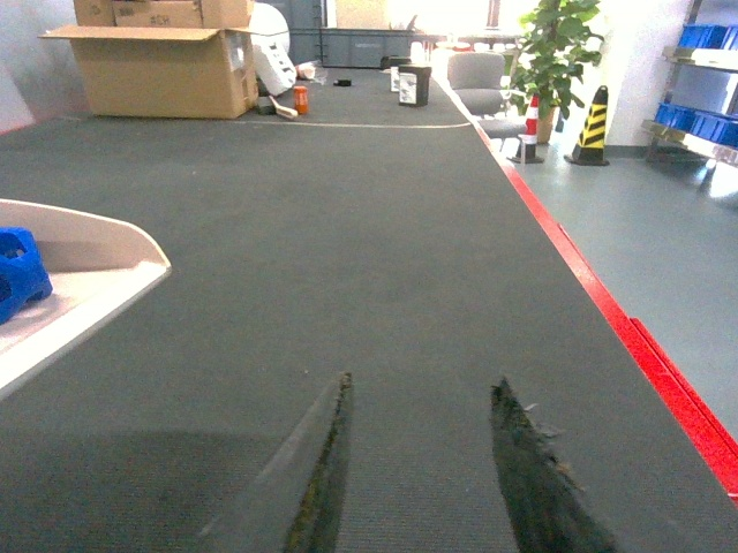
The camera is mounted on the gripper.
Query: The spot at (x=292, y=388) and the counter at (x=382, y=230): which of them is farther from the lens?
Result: The counter at (x=382, y=230).
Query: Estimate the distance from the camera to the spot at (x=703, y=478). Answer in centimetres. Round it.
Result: It's roughly 33 cm from the lens.
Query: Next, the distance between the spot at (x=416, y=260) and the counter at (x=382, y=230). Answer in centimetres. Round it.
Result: Roughly 11 cm in a straight line.
